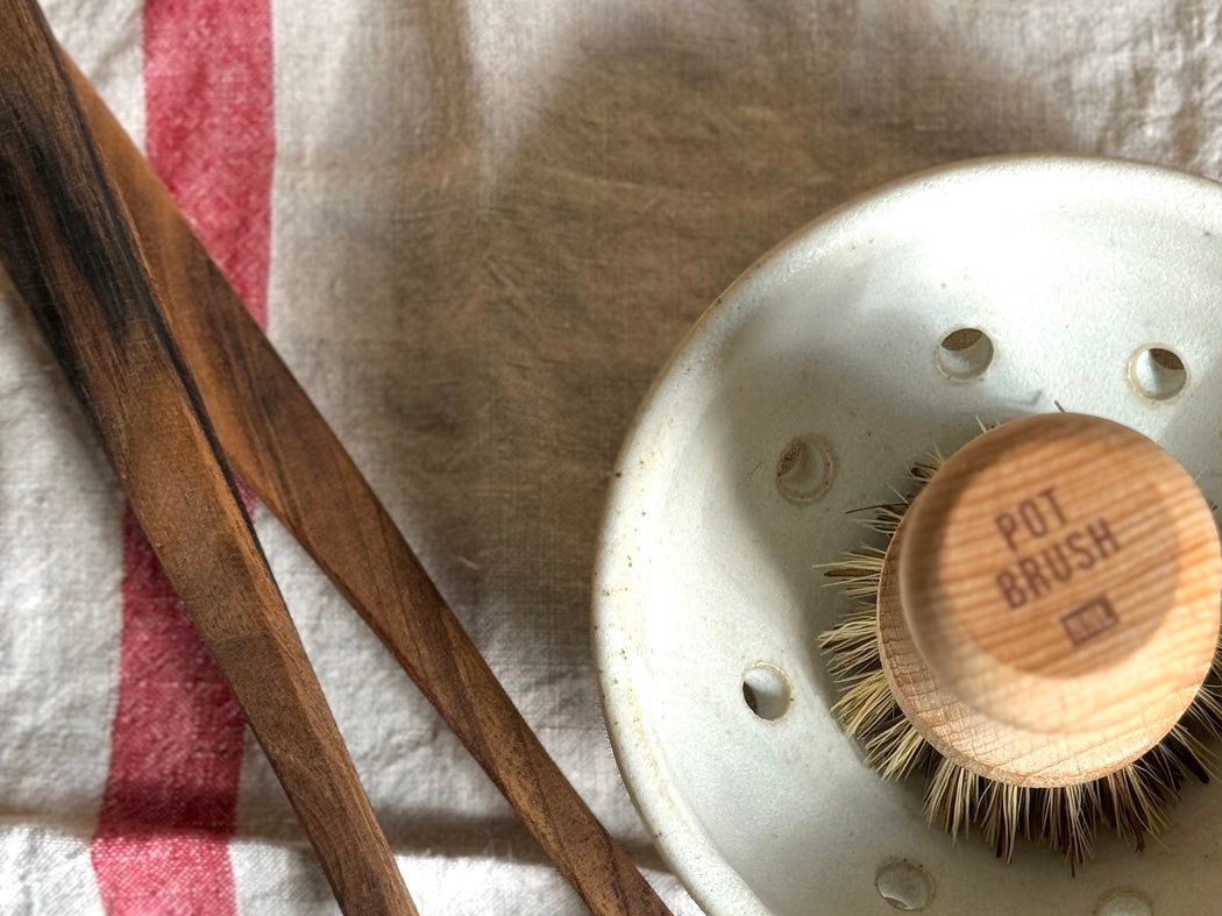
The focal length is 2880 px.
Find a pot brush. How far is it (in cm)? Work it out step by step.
Location: (1039, 637)
Edge pixels: (1008, 857), (1066, 417)
Size in pixels = √((1066 - 1008)² + (857 - 417)²) = 444 px
Real size ≈ 5.9 cm
Depth = focal length · real size / size in pixels = 2880 · 5.9 / 444 = 38.3 cm
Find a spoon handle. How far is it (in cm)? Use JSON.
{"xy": [399, 591], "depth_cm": 45.8}
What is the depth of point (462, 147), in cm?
47.8
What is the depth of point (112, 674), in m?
0.471
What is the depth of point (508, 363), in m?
0.476
